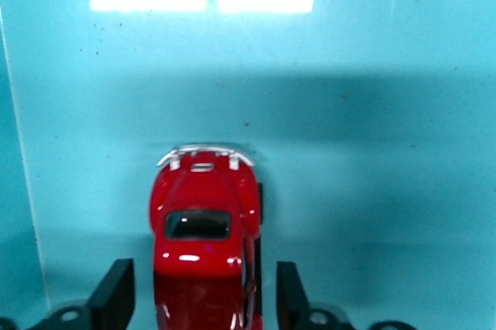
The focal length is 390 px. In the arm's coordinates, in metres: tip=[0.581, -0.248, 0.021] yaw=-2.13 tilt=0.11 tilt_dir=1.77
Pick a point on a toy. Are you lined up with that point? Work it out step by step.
Toy: pixel (207, 250)
Spot straight below the gripper: (207, 281)
Gap right in the image ≈ 0.003 m
Gap up in the image ≈ 0.025 m
Image right, in the arm's axes = (cos(yaw), sin(yaw)) = (cos(-2.13), sin(-2.13)) = (-0.531, -0.848)
Image up, in the arm's axes = (-sin(yaw), cos(yaw)) = (0.848, -0.531)
Move = gap right × image right + gap up × image up = 0.003 × (-0.531, -0.848) + 0.025 × (0.848, -0.531) = (0.020, -0.016) m
New position = tip + move = (0.581, -0.248) + (0.020, -0.016) = (0.601, -0.264) m
Distance to move = √(0.020² + (-0.016)²) = 0.026 m
Lined up (within 0.02 m)? 0.026 ≥ 0.02, so no
